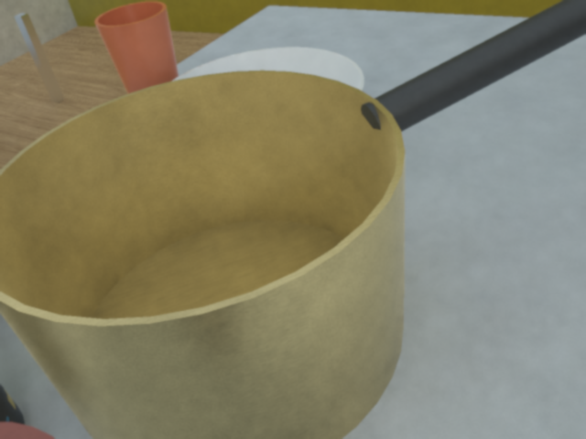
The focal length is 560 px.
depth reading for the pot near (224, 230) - 40.0 cm.
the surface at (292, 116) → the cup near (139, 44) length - 22.5 cm.
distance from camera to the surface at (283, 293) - 19.1 cm.
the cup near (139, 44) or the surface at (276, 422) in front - The surface at (276, 422).
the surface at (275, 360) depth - 20.9 cm.
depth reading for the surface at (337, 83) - 30.5 cm.
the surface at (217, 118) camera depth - 35.5 cm.
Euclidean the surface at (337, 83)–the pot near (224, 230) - 14.5 cm.
